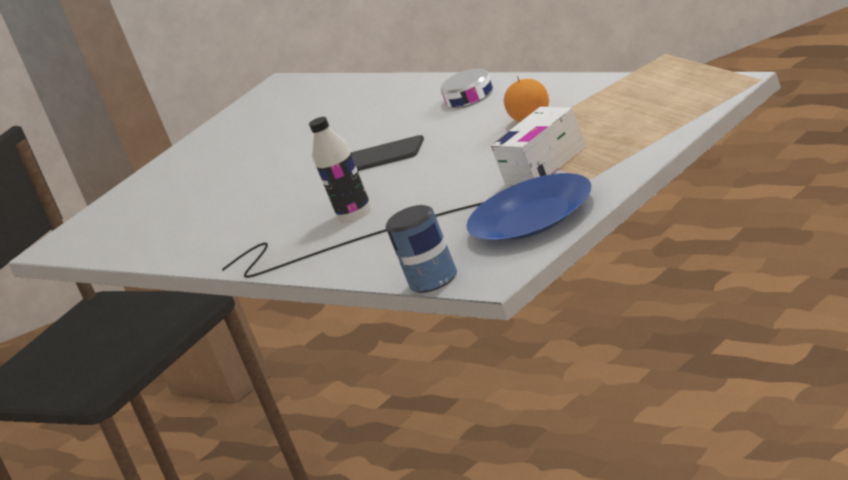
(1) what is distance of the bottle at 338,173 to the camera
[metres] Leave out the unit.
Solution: 4.31
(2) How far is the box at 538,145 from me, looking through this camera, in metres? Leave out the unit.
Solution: 4.21
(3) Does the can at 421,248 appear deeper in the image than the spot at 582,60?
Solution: No.
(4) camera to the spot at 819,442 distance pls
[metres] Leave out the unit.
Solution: 5.00
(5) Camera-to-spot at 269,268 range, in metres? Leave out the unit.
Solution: 4.30
